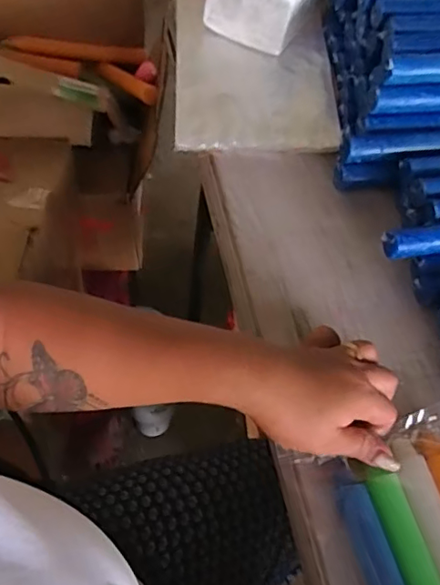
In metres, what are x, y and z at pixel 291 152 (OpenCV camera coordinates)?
(0.063, -0.124, 0.544)

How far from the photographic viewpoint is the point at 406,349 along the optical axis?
1.452 ft

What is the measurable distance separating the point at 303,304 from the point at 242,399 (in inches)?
5.71

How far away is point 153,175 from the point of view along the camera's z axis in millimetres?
1536

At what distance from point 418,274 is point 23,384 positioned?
0.320 meters

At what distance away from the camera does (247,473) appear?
0.548 metres

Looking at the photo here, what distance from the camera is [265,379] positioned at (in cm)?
33.4

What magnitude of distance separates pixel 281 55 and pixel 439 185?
0.225m

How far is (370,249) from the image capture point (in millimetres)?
497

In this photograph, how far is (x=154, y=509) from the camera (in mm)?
484

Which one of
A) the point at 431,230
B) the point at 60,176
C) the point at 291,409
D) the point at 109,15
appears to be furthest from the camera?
the point at 109,15

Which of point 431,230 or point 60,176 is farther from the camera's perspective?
point 60,176

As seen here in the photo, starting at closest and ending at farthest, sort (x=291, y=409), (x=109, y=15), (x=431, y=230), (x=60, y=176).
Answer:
(x=291, y=409) < (x=431, y=230) < (x=60, y=176) < (x=109, y=15)

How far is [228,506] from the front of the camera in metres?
0.510

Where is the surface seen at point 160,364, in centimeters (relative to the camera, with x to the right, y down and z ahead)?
(-3.8, 4.8, 33.8)

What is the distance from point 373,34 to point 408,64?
2.62 inches

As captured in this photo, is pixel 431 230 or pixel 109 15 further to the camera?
pixel 109 15

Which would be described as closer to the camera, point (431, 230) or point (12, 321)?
point (12, 321)

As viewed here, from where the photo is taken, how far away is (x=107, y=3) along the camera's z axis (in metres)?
0.872

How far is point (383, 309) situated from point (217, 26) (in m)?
0.351

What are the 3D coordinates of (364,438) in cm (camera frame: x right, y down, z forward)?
(9.4, 9.9, 35.8)

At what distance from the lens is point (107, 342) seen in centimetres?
34.3

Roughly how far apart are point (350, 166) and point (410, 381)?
0.647 feet
